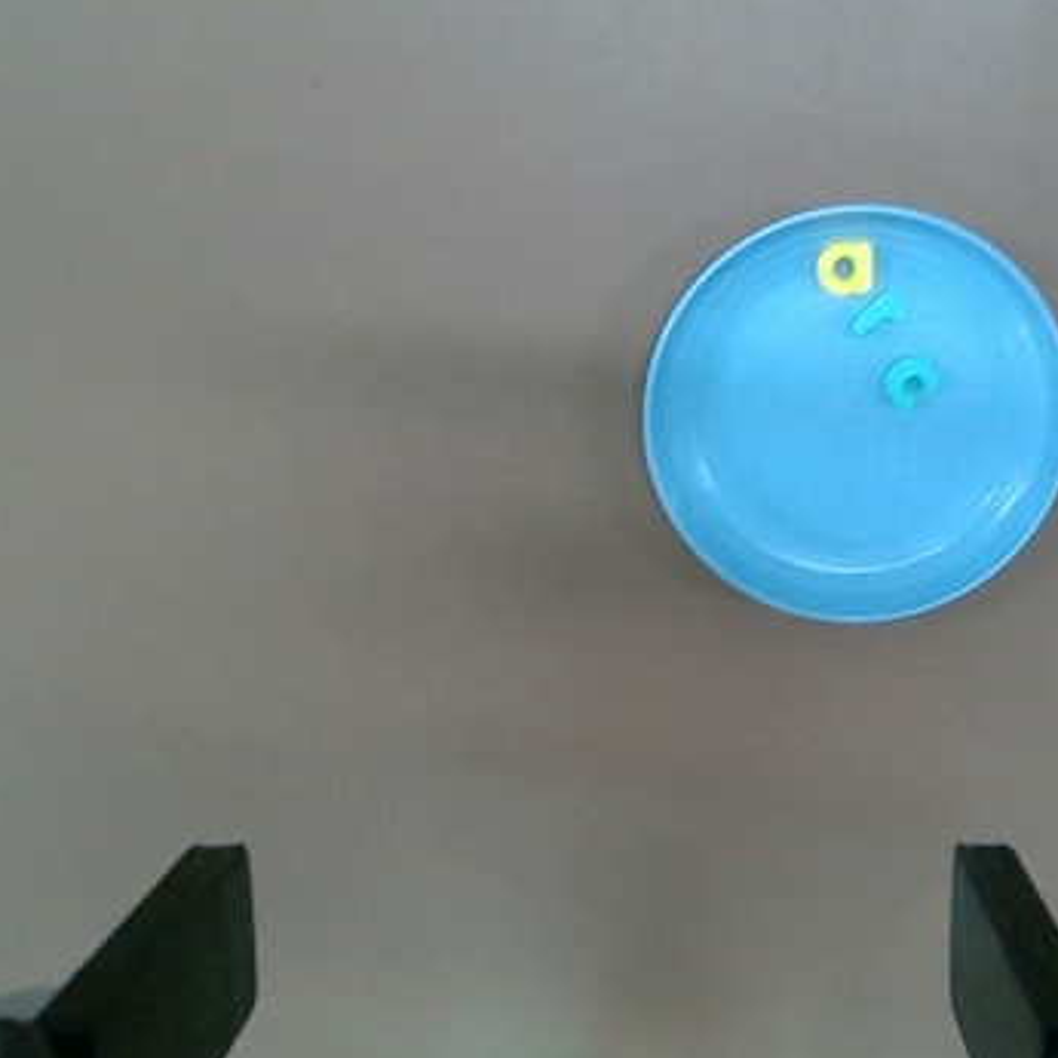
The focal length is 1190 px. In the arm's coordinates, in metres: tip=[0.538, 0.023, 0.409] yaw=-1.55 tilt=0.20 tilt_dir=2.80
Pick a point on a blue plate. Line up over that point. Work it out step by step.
Blue plate: pixel (860, 391)
Going straight down, the gripper lands at: (718, 318)
Offset right in the image ≈ 0.066 m
Offset up in the image ≈ -0.036 m
Image right, in the arm's axes = (cos(yaw), sin(yaw)) = (cos(-1.55), sin(-1.55)) = (0.021, -1.000)
Image up, in the arm's axes = (-sin(yaw), cos(yaw)) = (1.000, 0.021)
Move = offset right * image right + offset up * image up = 0.066 * (0.021, -1.000) + (-0.036) * (1.000, 0.021) = (-0.035, -0.067) m
New position = tip + move = (0.538, 0.023) + (-0.035, -0.067) = (0.503, -0.044) m
Length of the move = sqrt((-0.035)^2 + (-0.067)^2) = 0.076 m
Lined up to begin with (within 0.02 m)? 0.076 >= 0.02, so no
